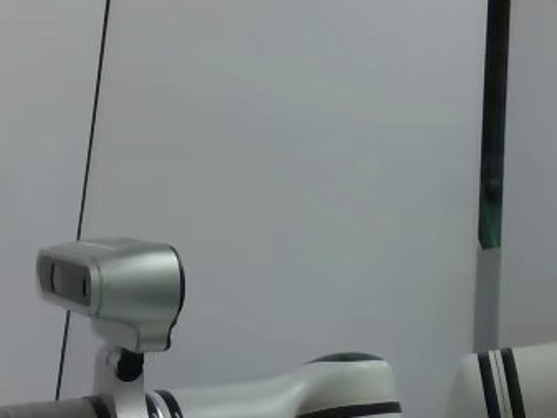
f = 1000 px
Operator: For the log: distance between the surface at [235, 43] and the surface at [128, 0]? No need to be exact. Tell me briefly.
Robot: approx 5 inches
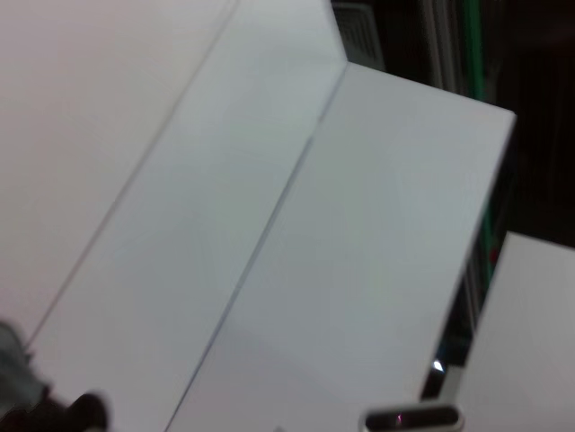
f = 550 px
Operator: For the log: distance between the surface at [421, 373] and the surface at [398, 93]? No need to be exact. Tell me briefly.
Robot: approx 25 inches
